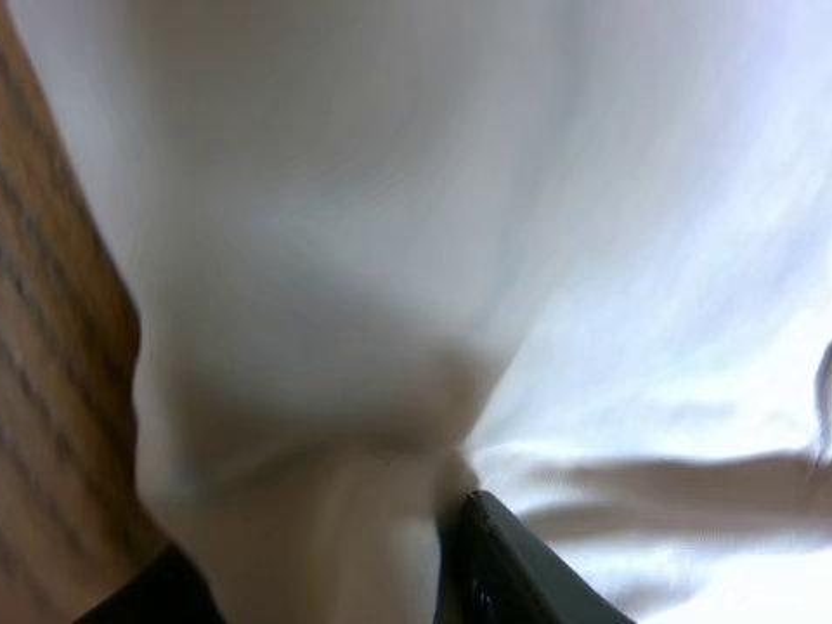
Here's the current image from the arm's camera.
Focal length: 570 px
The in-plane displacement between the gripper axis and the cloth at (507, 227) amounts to three centimetres right and four centimetres up.
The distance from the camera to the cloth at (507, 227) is ten centimetres.
